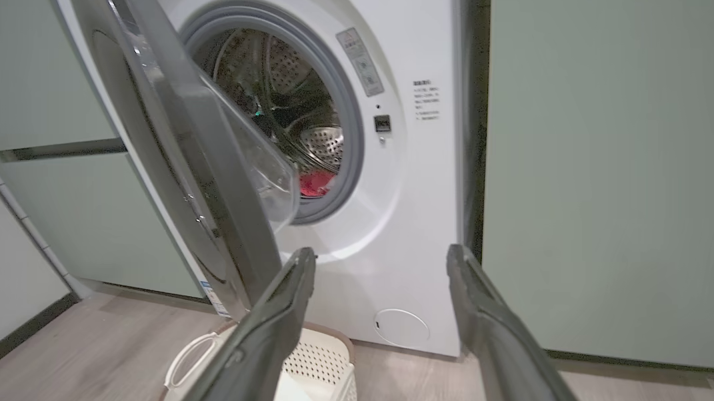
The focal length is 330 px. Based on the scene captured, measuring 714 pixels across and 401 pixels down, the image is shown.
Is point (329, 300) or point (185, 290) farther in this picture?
point (185, 290)

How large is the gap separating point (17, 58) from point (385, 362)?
917mm

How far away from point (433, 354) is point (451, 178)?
0.416 m

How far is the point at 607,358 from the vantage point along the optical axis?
1.717 ft

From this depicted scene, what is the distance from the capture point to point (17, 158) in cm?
81.8

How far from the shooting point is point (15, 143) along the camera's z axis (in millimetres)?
767

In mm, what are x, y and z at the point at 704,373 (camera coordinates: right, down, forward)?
(626, 312, 512)

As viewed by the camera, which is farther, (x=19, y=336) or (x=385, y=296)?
(x=19, y=336)

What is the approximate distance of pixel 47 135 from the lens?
0.698 metres

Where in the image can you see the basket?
[345, 384]

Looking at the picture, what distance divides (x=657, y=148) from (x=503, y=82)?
189 millimetres

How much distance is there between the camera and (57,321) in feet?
3.379

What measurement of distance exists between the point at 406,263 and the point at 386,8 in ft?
1.207

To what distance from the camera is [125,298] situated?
1.069m

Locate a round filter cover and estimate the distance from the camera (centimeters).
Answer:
(403, 328), 62.2 centimeters

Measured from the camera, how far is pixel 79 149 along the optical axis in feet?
2.321

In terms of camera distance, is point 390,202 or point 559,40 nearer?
point 559,40

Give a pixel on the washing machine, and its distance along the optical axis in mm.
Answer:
(413, 216), 482 mm

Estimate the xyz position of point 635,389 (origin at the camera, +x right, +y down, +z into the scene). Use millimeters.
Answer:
(490, 334, 520)

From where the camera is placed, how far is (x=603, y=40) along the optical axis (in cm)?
31.1
